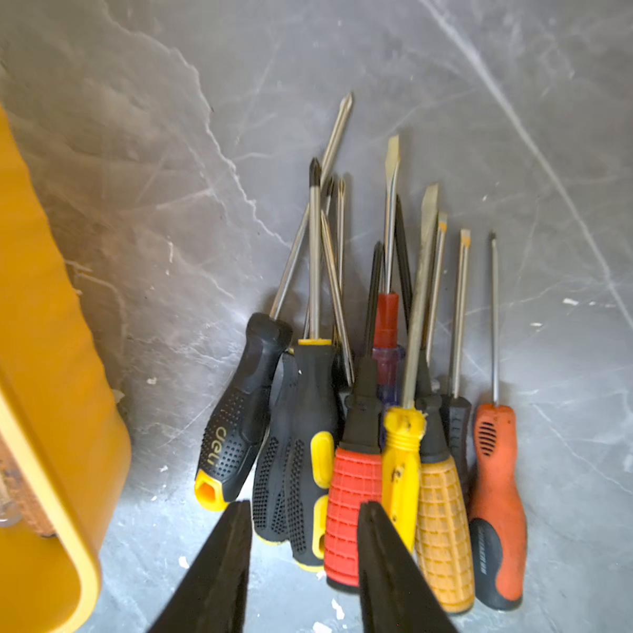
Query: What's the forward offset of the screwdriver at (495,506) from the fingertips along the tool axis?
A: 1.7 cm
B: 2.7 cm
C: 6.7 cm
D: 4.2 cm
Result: D
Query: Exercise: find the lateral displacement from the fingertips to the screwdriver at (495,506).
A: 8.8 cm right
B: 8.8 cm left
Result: A
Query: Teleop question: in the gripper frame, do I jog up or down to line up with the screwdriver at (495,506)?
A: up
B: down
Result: B
